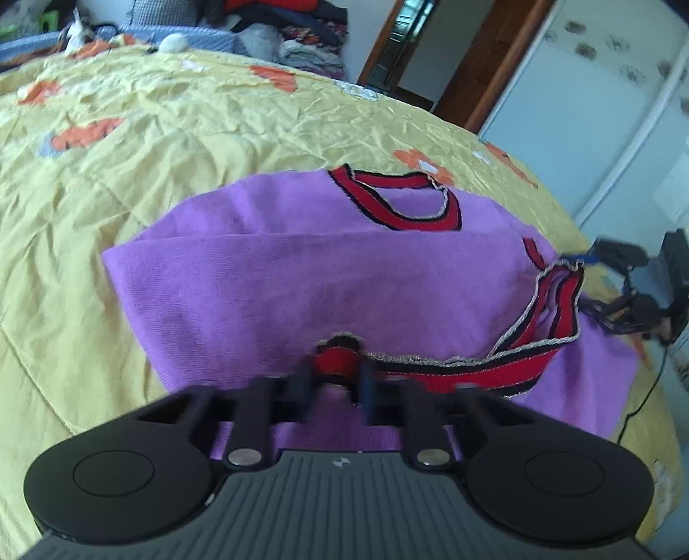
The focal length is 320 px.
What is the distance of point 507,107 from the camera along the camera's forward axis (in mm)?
1173

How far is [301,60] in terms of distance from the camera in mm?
1555

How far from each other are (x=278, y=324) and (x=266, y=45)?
1858 millimetres

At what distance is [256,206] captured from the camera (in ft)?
0.73

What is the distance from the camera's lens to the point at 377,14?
1.64m

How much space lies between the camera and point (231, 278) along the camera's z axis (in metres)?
0.18

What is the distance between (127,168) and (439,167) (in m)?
0.41

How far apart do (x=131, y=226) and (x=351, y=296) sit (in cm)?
15.4

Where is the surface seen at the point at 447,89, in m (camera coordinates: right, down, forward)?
(0.938, -1.736, 2.296)

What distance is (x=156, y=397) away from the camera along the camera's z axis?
0.423 feet

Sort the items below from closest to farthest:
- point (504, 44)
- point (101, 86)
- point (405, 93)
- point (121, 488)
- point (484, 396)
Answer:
point (121, 488), point (484, 396), point (101, 86), point (504, 44), point (405, 93)

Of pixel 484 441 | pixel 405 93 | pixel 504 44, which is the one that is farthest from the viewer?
pixel 405 93

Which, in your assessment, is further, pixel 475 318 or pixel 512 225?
pixel 512 225

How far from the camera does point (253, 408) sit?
0.08 metres

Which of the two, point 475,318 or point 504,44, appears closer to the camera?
point 475,318

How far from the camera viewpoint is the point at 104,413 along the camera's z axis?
4.40 inches

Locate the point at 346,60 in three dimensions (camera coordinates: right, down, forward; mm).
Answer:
(44, -1645, 1894)

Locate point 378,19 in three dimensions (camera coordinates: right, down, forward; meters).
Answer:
(0.275, -1.911, 1.673)

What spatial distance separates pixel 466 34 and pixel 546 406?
413.5 centimetres

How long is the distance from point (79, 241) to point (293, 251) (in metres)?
0.15

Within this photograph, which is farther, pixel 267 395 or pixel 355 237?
pixel 355 237

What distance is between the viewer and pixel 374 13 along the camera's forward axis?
1.63 metres

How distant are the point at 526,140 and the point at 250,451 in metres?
1.45
